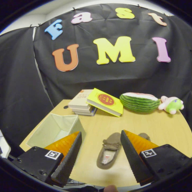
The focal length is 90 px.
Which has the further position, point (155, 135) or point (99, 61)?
point (99, 61)

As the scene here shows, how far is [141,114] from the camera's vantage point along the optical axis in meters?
0.533

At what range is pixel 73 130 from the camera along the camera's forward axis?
34.5 cm

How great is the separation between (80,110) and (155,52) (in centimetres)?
83.7

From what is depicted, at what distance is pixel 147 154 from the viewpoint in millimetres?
55

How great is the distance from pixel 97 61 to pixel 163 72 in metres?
0.612

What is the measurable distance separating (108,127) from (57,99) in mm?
824

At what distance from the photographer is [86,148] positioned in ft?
1.217

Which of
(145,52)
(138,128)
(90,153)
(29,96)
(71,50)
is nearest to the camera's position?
(90,153)

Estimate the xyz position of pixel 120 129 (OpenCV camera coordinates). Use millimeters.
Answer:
(140, 222, 459)

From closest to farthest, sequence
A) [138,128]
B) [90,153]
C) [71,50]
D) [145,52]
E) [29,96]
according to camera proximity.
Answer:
[90,153]
[138,128]
[145,52]
[71,50]
[29,96]

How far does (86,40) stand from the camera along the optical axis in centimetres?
63.8

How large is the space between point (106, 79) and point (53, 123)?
1.931ft

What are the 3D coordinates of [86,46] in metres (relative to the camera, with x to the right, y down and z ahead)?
(-0.091, -0.506, 0.670)

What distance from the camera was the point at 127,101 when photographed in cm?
56.1

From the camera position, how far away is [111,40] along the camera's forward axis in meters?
0.593

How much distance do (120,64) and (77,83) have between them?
17.82 inches

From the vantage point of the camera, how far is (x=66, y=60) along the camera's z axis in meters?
0.776

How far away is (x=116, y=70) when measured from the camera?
71.0 centimetres

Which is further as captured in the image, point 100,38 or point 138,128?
point 100,38

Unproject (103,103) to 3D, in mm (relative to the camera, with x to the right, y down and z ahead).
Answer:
(48, 59, 567)

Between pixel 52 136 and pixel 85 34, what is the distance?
3.118 feet
